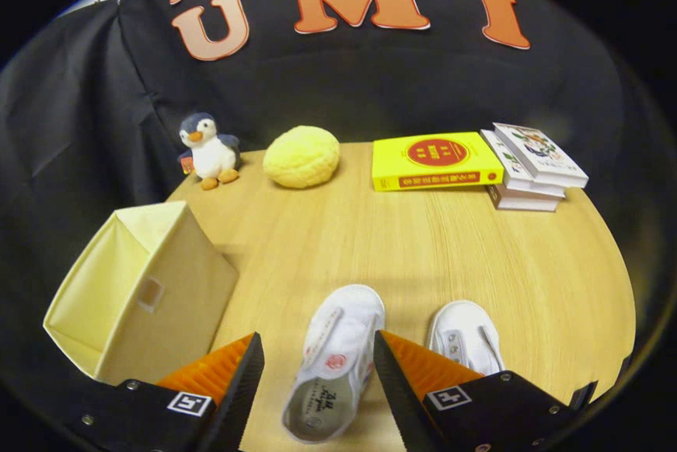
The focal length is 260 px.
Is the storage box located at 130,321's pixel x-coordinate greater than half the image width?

No.

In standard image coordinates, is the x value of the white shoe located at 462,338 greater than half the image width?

Yes.

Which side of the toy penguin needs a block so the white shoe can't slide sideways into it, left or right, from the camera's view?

Right.

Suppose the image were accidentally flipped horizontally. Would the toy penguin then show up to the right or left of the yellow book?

Right.

